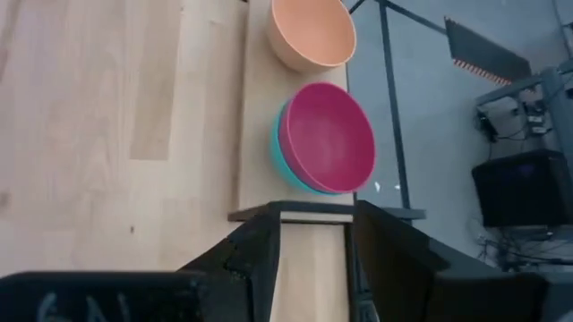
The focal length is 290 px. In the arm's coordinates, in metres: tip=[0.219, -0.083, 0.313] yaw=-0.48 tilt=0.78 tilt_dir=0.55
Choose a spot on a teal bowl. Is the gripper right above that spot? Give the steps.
Teal bowl: at (275, 147)
Going straight down, the gripper lands at: (184, 237)
Offset right in the picture: about 0.087 m
Offset up in the picture: about 0.111 m
Picture right, in the arm's axes = (cos(yaw), sin(yaw)) = (cos(-0.48), sin(-0.48)) = (0.887, -0.462)
Picture up, in the arm's axes = (-sin(yaw), cos(yaw)) = (0.462, 0.887)
Move = offset right * picture right + offset up * picture up = 0.087 * (0.887, -0.462) + 0.111 * (0.462, 0.887) = (0.128, 0.058) m
Goal = tip + move = (0.219, -0.083) + (0.128, 0.058) = (0.347, -0.025) m
Length of the move = sqrt(0.128^2 + 0.058^2) = 0.141 m
Lined up (within 0.02 m)? 0.141 >= 0.02, so no
